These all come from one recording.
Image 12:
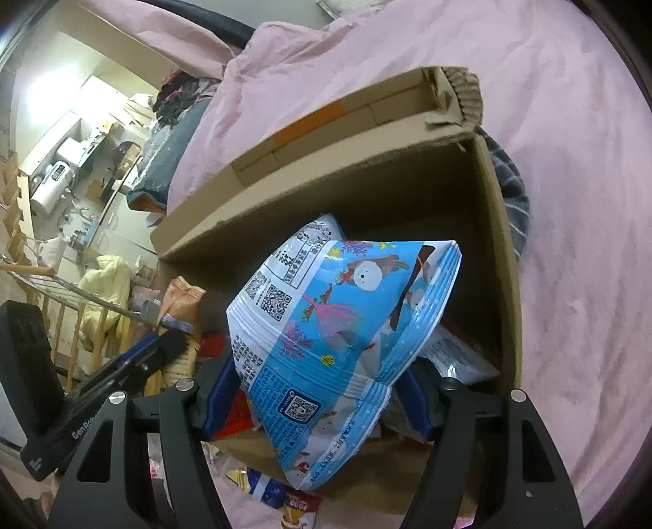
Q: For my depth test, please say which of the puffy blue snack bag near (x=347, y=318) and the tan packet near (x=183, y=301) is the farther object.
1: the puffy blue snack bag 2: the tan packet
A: 2
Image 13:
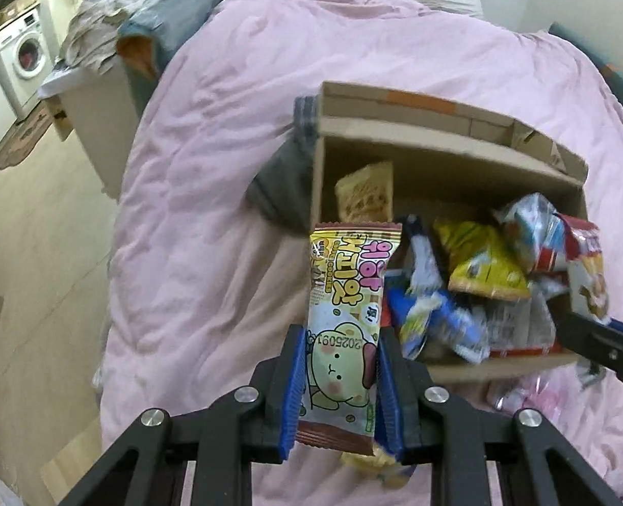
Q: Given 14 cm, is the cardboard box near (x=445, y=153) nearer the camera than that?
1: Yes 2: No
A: 2
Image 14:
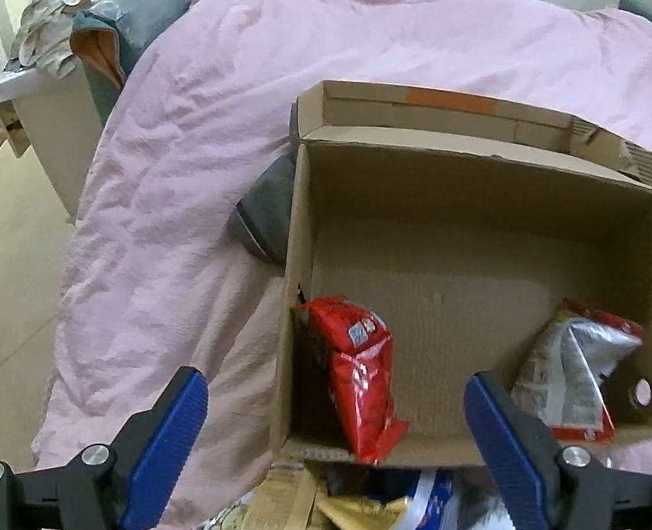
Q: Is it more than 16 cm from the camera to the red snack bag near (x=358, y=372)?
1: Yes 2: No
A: 1
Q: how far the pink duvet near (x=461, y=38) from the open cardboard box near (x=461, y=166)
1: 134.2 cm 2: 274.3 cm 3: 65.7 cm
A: 3
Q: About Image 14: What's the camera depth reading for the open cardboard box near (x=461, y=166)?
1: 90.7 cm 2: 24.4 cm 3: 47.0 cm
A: 2
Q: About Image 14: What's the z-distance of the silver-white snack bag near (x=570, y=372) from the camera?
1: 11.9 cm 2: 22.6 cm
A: 2
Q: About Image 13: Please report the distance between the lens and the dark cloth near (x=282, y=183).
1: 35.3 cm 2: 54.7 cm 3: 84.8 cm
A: 1
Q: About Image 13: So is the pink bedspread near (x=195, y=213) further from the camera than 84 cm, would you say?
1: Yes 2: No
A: 2
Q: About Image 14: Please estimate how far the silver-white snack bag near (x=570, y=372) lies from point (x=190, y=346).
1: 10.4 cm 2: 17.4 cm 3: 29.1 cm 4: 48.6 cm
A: 3
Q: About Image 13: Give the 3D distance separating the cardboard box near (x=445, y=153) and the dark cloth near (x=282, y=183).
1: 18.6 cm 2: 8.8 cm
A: 1
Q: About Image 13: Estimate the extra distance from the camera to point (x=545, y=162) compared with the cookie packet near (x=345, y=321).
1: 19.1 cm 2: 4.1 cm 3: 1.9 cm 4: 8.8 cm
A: 1
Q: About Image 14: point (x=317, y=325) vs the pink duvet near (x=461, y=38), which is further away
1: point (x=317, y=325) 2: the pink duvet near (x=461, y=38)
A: 2
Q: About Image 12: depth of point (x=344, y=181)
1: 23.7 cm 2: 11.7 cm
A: 2
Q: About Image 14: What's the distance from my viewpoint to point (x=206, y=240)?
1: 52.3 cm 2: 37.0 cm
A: 2
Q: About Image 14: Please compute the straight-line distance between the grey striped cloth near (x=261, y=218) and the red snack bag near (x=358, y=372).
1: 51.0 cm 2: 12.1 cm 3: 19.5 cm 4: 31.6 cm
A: 3
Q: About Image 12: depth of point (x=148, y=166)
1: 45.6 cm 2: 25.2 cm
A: 1
